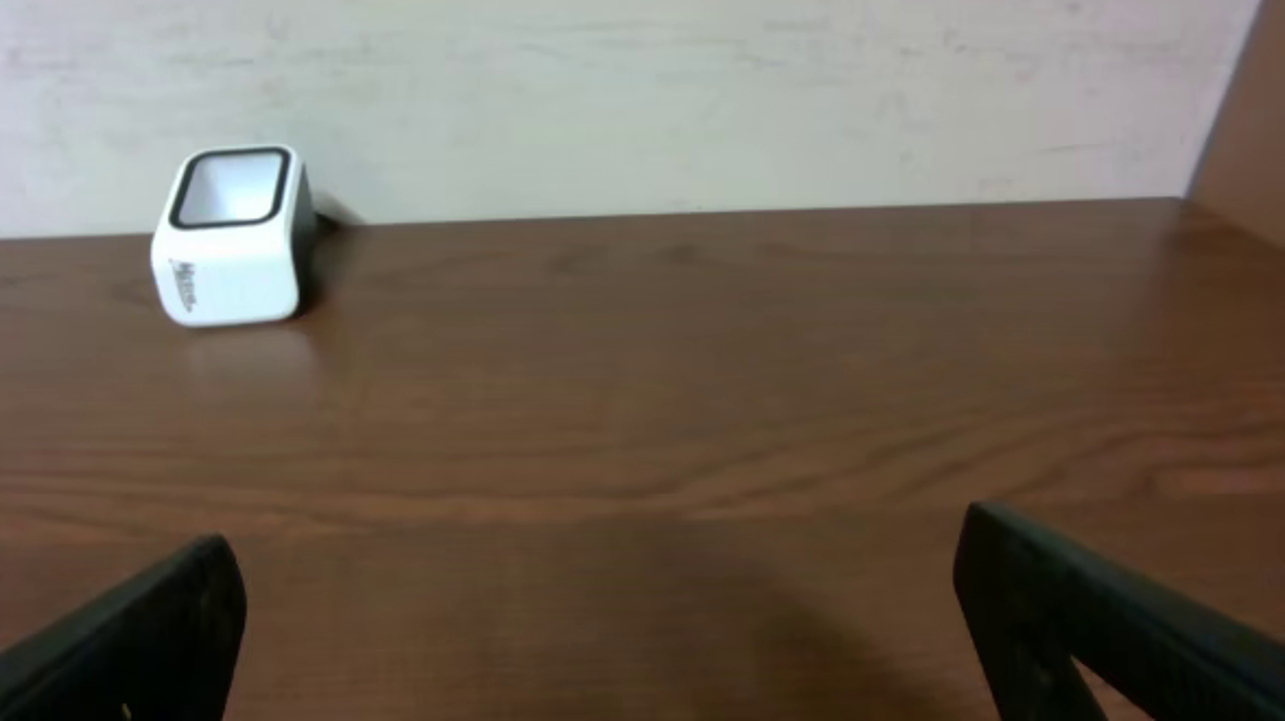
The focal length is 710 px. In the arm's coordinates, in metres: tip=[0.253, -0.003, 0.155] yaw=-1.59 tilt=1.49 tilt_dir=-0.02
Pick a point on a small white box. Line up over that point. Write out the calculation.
Small white box: at (232, 239)
Where the gripper would land: below the image
Error right in the image ≈ -0.224 m
Error up in the image ≈ 0.352 m
Image right, in the arm's axes = (cos(yaw), sin(yaw)) = (cos(-1.59), sin(-1.59)) = (-0.019, -1.000)
Image up, in the arm's axes = (-sin(yaw), cos(yaw)) = (1.000, -0.019)
Move = error right · image right + error up · image up = -0.224 · (-0.019, -1.000) + 0.352 · (1.000, -0.019) = (0.356, 0.217) m
Goal = tip + move = (0.253, -0.003) + (0.356, 0.217) = (0.609, 0.214) m
Length of the move = √(0.356² + 0.217²) = 0.417 m
Lined up already (within 0.02 m)? 0.417 ≥ 0.02, so no
